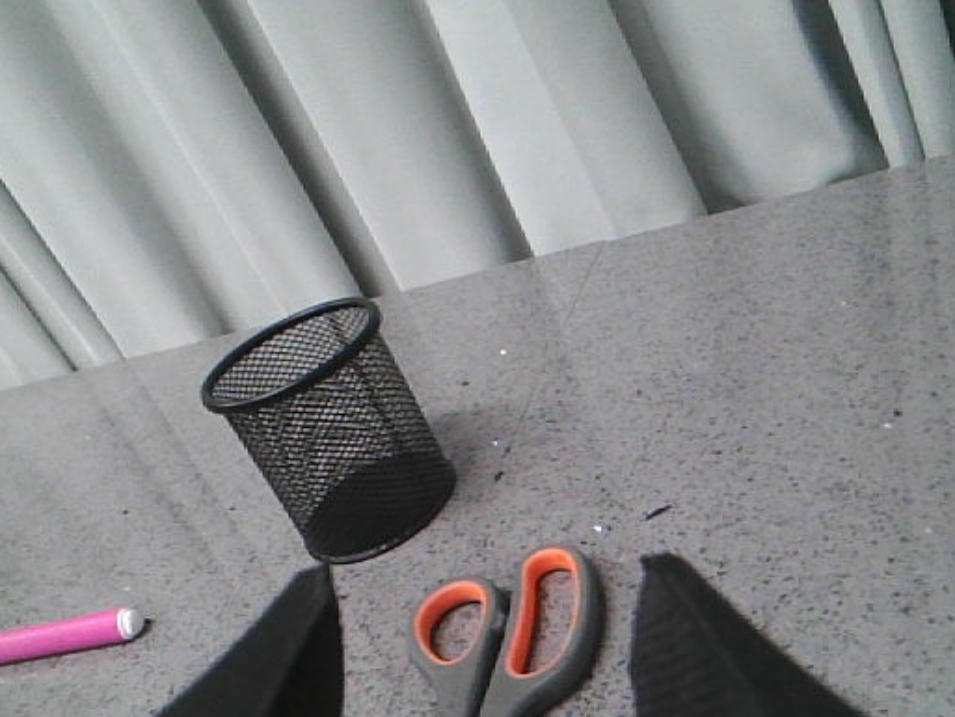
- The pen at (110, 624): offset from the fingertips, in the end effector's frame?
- Left: 18.0 cm / down: 19.4 cm / forward: 27.7 cm.
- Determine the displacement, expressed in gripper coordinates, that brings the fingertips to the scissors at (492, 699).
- Right: 0.2 cm / down: 13.9 cm / forward: 15.4 cm.
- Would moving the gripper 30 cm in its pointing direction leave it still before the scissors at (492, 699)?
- No.
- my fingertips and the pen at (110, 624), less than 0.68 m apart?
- Yes.
